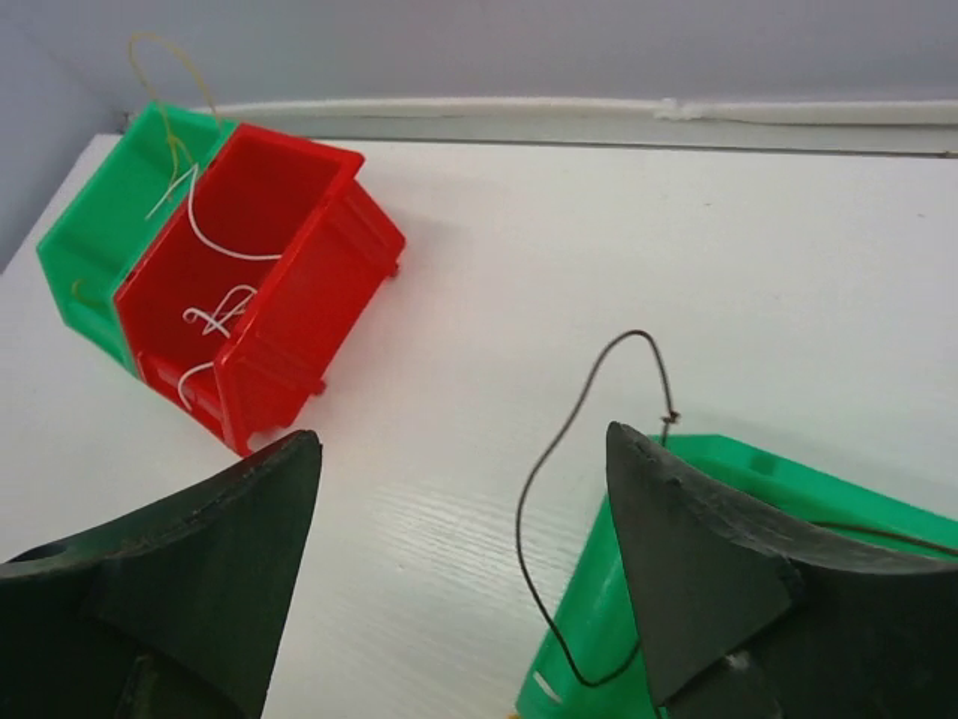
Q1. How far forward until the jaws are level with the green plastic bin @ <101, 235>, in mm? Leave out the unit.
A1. 281

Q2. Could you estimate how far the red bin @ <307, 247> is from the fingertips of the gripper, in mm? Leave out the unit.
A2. 210

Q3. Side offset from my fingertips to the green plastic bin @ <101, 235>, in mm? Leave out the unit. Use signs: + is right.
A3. -283

